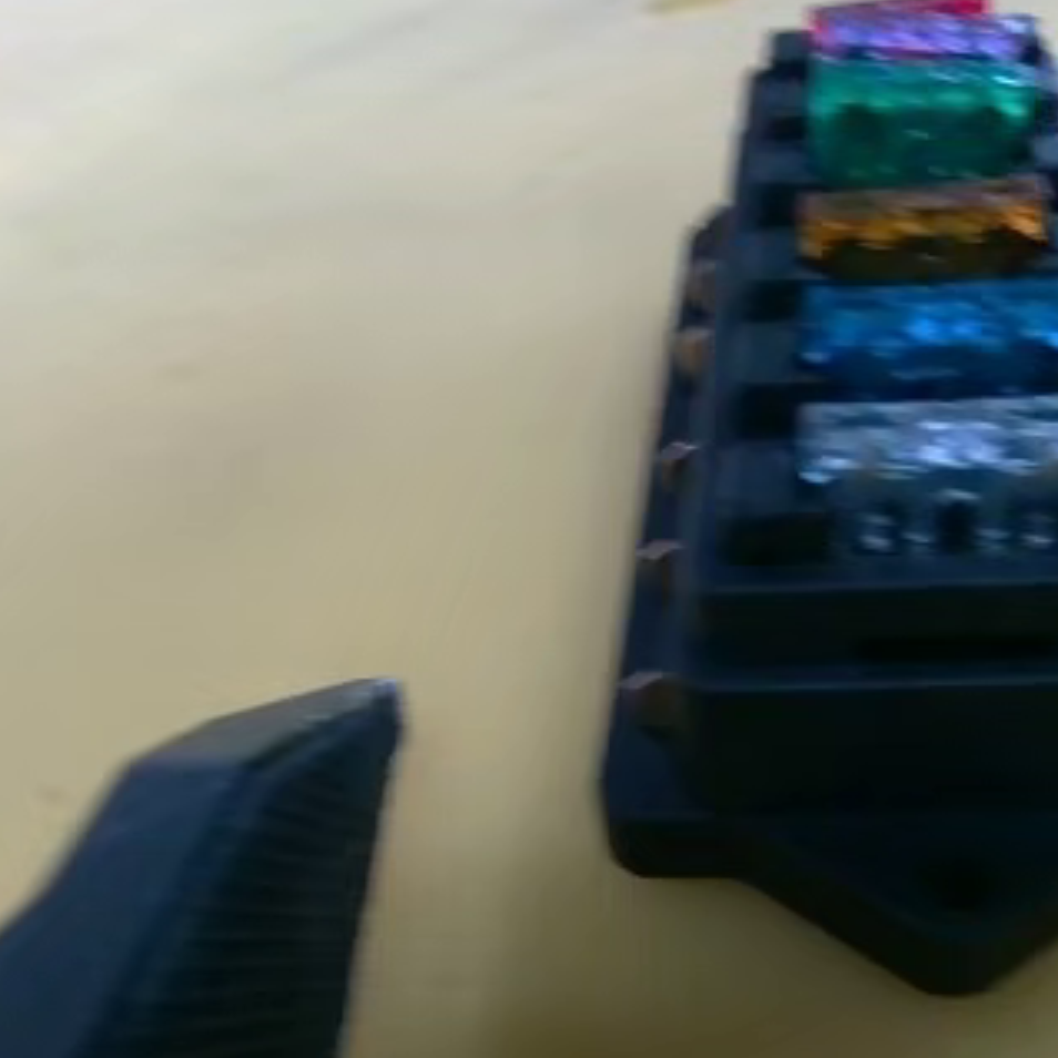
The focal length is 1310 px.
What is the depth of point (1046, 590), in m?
0.087
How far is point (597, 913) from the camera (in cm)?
10.0
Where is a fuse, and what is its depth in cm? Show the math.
Location: (963, 227)
Opposite edges: (799, 241), (1048, 222)
Size in the image = sqrt((1048 - 799)^2 + (241 - 222)^2) = 250 px
True size: about 2.4 cm
Depth = focal length * true size / size in the image = 1310 * 2.4 / 250 = 12.6 cm
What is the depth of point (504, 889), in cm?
10.2
